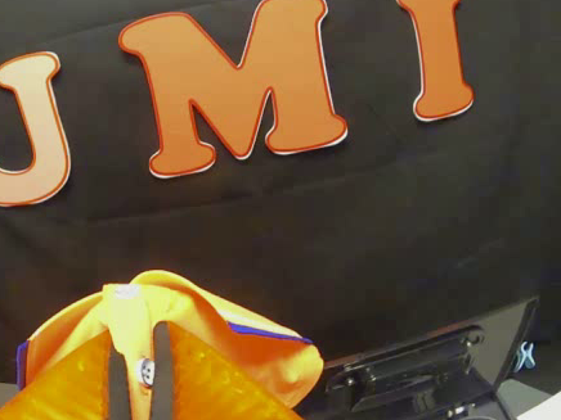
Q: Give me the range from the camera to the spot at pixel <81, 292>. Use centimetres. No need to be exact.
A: 80 centimetres.
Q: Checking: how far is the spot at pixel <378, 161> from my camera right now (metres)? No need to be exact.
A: 0.82 metres.
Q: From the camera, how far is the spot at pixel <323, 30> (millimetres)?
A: 697 millimetres.
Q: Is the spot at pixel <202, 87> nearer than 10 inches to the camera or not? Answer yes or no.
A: No.
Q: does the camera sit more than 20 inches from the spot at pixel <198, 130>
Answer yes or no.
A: Yes.
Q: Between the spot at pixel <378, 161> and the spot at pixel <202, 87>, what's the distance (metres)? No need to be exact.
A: 0.39 metres.
